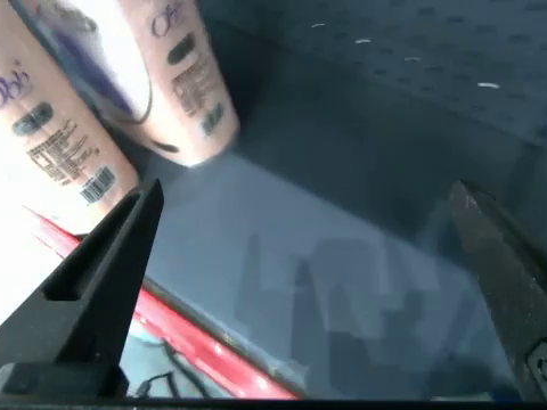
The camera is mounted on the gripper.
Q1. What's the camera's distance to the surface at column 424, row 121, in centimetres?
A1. 35.8

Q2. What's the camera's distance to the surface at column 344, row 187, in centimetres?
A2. 32.9

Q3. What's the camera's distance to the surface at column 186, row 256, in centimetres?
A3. 31.0

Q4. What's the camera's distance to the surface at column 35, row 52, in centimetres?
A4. 21.2

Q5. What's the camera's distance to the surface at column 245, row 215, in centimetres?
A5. 32.3

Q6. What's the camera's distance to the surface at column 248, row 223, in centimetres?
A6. 31.9

